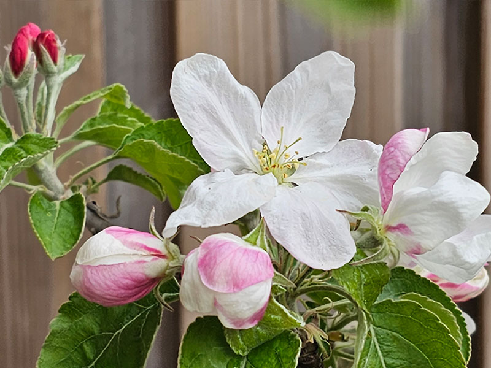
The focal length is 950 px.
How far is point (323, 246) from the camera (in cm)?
16.2
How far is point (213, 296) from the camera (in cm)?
15.7
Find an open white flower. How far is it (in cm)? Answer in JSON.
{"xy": [277, 154], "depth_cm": 18.0}
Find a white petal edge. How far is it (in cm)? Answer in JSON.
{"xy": [217, 113], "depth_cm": 17.7}
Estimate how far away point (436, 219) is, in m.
0.161
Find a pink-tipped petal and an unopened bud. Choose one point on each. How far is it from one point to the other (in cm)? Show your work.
Pink-tipped petal: at (118, 280), depth ≈ 16.7 cm
Unopened bud: at (119, 265), depth ≈ 16.6 cm
Gap across the image ≈ 0.3 cm
Depth gap = 16.7 − 16.6 = 0.1 cm
Total distance = √(gap across the image² + depth gap²) = √(0.3² + 0.1²) = 0.3 cm
